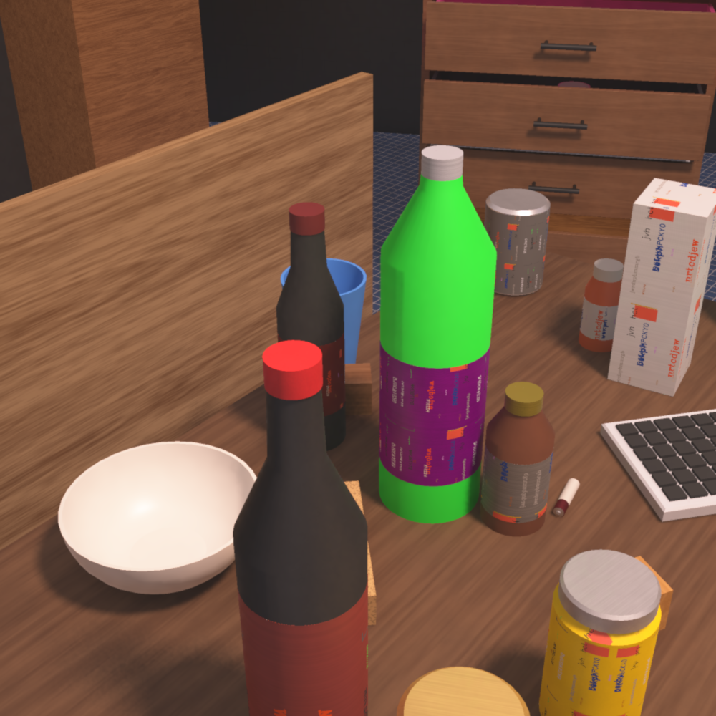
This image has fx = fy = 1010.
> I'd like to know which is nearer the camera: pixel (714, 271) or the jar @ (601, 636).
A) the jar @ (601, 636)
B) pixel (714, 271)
A) the jar @ (601, 636)
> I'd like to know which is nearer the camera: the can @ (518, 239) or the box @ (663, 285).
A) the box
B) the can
A) the box
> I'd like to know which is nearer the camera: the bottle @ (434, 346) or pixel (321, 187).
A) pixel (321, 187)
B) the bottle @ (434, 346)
B) the bottle @ (434, 346)
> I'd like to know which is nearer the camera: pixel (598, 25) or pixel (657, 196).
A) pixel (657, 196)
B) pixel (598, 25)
A) pixel (657, 196)
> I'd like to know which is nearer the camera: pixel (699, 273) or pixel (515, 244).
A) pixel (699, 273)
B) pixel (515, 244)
A) pixel (699, 273)
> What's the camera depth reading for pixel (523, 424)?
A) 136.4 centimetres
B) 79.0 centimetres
B) 79.0 centimetres
